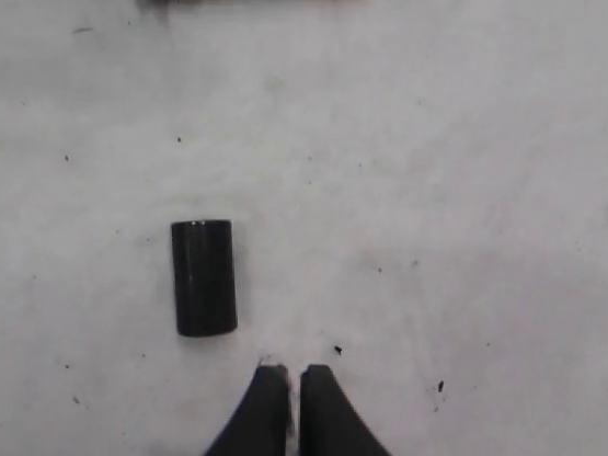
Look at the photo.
How long is the black sleeve in reality, in cm? Tell me briefly.
Answer: Approximately 3.5 cm.
What's the grasp width for the black sleeve, in cm? Tell me briefly.
Answer: That'd be about 1.8 cm.
